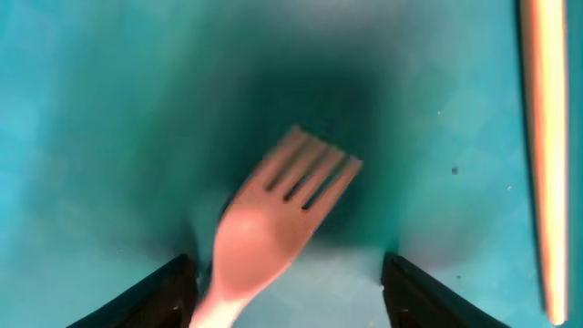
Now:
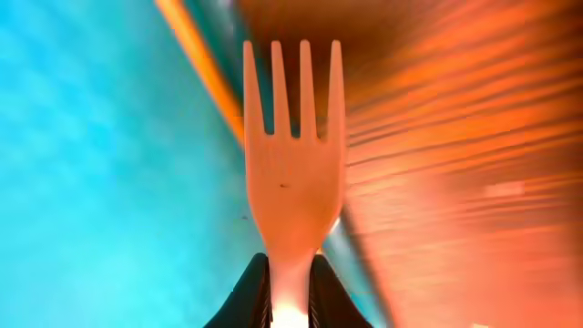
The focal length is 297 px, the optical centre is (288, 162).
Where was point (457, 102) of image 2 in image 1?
out of view
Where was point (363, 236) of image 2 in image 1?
out of view
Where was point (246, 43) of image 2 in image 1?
moved
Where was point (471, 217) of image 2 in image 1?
out of view
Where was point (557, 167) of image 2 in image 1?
out of view
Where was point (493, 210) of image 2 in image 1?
out of view
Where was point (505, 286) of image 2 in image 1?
out of view
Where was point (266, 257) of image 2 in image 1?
on the gripper
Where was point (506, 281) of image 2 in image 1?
out of view
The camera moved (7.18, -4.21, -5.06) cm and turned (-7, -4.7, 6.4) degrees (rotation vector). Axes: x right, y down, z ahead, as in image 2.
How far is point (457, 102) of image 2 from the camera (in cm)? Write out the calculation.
Match in image 1: out of view, so can't triangulate
Depth by eye ≈ 10.4 cm
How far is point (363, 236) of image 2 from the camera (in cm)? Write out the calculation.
Match in image 1: out of view, so can't triangulate
Depth by eye ≈ 13.3 cm
